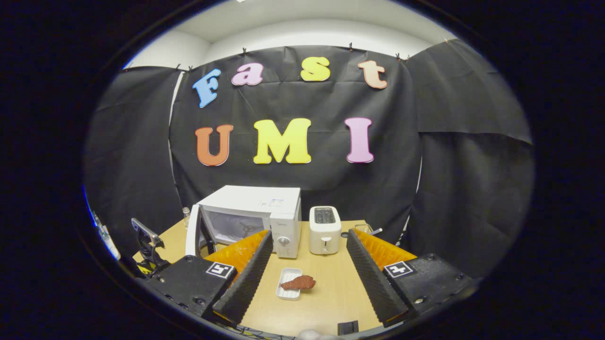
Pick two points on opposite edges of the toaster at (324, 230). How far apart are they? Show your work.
Physical size ≈ 11.7 cm
Opposite edges: (309, 230), (341, 230)
Size in pixels = 341 − 309 = 32 px
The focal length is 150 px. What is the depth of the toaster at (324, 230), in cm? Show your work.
Distance from the camera = focal length × physical size ÷ size in pixels = 150 × 11.7 ÷ 32 = 54.8 cm
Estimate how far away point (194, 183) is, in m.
0.947
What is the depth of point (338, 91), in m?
0.804
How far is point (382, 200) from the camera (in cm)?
88.6
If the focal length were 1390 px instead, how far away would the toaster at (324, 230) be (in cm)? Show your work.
Distance from the camera = focal length × physical size ÷ size in pixels = 1390 × 11.7 ÷ 32 = 508.2 cm
